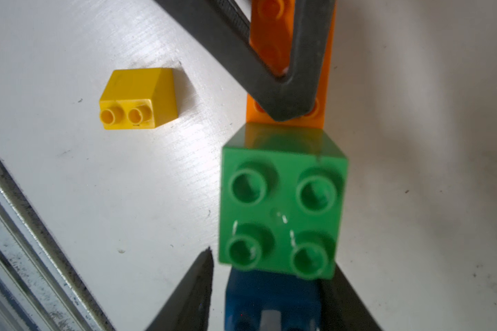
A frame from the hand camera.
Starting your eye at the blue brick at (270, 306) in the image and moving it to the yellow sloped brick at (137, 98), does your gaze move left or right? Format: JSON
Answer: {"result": "left"}
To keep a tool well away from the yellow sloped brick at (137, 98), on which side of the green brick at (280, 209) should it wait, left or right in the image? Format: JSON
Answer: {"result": "right"}
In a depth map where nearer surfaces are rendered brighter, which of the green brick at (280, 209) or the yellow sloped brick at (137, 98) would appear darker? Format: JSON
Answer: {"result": "the yellow sloped brick"}
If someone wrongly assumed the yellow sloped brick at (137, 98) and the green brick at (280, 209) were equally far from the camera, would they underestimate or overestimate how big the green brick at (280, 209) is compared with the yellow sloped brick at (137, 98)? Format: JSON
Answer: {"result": "overestimate"}
